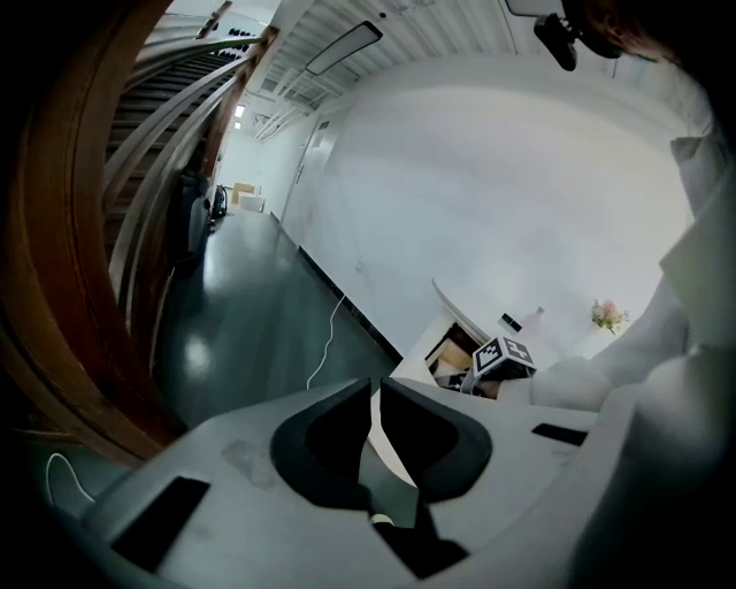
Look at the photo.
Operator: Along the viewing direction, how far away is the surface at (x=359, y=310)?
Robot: approximately 1431 mm
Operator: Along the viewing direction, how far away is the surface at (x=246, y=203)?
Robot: approximately 3393 mm
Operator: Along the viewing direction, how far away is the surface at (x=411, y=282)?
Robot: approximately 1107 mm
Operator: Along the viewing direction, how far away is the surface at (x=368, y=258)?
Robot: approximately 1348 mm
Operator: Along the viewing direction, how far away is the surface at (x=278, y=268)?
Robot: approximately 1619 mm
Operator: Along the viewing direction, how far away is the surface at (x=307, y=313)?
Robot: approximately 1260 mm
